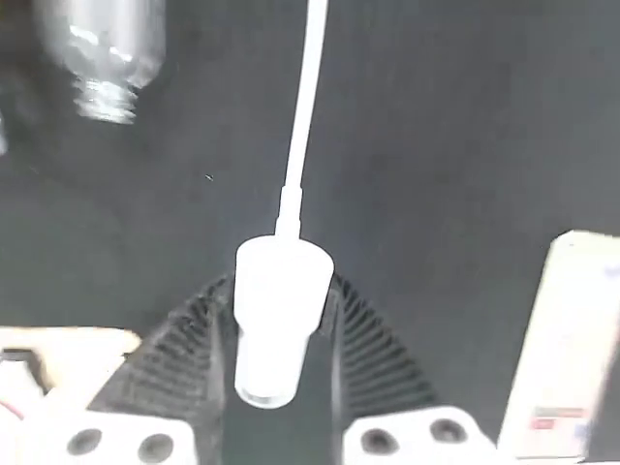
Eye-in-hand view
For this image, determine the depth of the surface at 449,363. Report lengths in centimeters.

That's 27.2cm.

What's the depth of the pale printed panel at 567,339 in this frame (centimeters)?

It's 29.5cm away.

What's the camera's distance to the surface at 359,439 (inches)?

About 2.9in from the camera.

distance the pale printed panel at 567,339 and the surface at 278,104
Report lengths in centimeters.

Best guess: 24.4cm.

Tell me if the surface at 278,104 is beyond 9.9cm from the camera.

Yep.

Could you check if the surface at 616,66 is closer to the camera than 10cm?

Nope.

